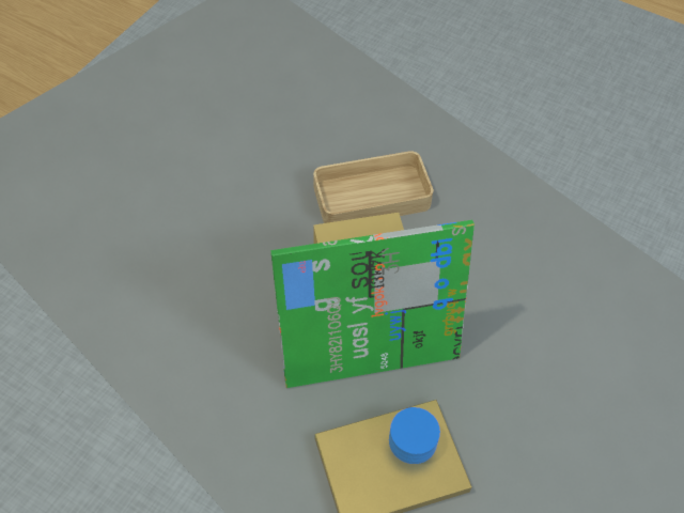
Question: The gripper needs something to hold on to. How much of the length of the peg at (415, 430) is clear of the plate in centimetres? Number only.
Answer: 1.4

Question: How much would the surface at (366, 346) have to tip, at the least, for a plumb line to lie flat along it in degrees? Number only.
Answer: 13

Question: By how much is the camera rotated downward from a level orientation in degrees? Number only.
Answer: 56

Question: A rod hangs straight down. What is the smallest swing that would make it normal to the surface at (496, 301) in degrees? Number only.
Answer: 0

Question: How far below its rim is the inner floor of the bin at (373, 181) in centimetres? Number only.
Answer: 1.4

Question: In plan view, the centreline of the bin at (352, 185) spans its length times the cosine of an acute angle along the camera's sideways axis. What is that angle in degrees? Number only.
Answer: 14

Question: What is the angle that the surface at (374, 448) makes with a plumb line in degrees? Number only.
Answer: 90

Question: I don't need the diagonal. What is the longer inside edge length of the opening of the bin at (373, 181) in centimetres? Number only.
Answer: 7.1

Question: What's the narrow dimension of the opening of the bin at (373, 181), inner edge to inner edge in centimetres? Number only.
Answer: 3.8

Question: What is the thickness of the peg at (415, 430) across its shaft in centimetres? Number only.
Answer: 2.7

